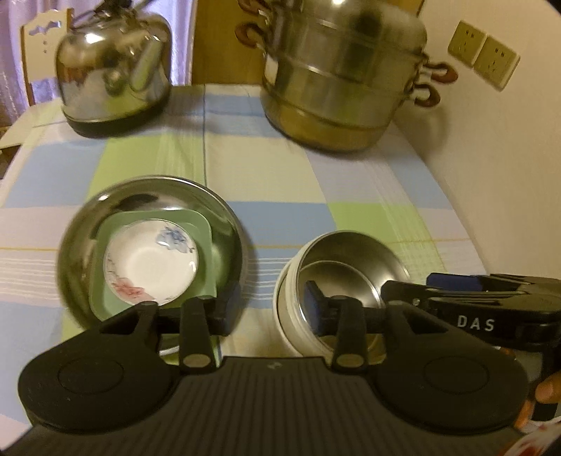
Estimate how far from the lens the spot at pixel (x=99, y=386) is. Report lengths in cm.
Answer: 4.2
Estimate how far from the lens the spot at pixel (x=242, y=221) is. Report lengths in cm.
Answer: 31.8
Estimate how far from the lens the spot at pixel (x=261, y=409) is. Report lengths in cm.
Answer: 4.5
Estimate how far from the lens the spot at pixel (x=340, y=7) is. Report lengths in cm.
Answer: 25.0
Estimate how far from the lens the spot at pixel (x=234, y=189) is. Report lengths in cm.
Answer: 34.7
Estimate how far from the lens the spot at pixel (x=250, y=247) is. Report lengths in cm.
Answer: 29.9
